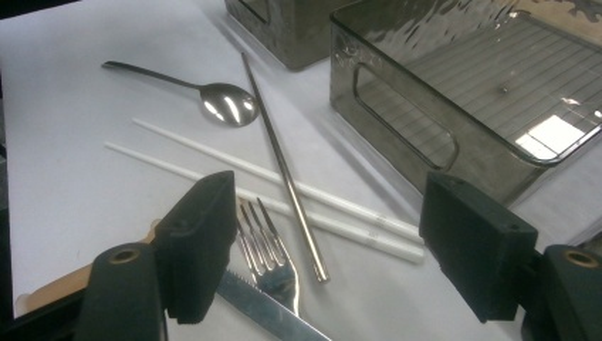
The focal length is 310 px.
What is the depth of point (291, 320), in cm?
15.9
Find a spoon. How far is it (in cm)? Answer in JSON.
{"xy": [229, 103], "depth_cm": 25.7}
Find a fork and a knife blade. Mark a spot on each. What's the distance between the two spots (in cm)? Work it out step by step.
Fork: pixel (270, 264), depth ~ 18.2 cm
Knife blade: pixel (252, 301), depth ~ 16.5 cm
Difference across the image ~ 1.7 cm
Depth difference = 18.2 - 16.5 = 1.7 cm
Distance = sqrt(difference across the image**2 + depth difference**2) = sqrt(1.7**2 + 1.7**2) = 2.4 cm
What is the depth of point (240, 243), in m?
0.192
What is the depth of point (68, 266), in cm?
18.8
